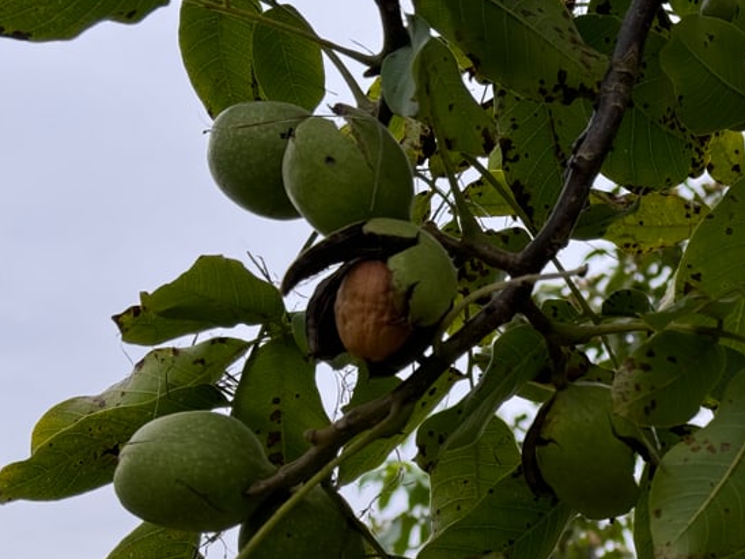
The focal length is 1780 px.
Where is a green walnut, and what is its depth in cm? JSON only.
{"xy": [191, 471], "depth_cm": 53.2}
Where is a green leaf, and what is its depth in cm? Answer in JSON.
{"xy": [113, 419], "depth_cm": 59.0}
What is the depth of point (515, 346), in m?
0.587
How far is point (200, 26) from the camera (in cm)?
69.0
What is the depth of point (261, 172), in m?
0.585
